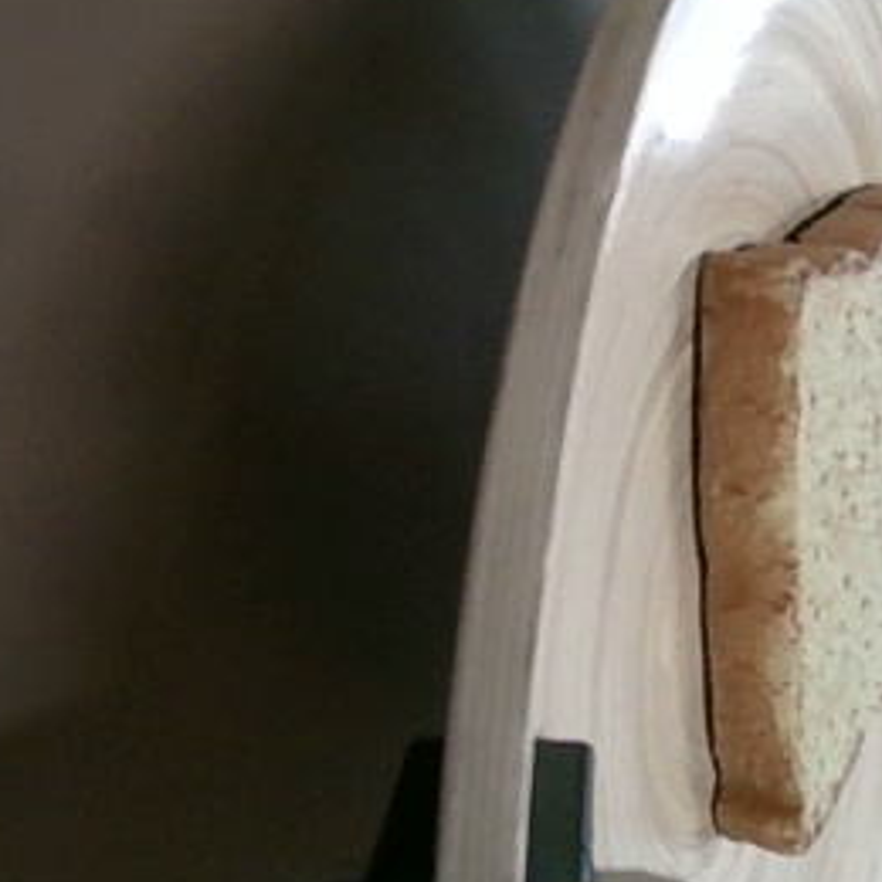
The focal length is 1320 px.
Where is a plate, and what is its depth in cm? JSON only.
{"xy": [781, 59], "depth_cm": 23.7}
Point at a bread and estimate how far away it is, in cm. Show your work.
Location: (856, 347)
Endpoints: (859, 191), (859, 748)
Span in pixels = 748 - 191 = 557 px
Real span ≈ 11.4 cm
Depth = focal length × real span / span in pixels = 1320 × 11.4 / 557 = 27.0 cm
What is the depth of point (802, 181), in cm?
25.9
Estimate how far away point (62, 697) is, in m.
0.18
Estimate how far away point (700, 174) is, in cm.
21.7
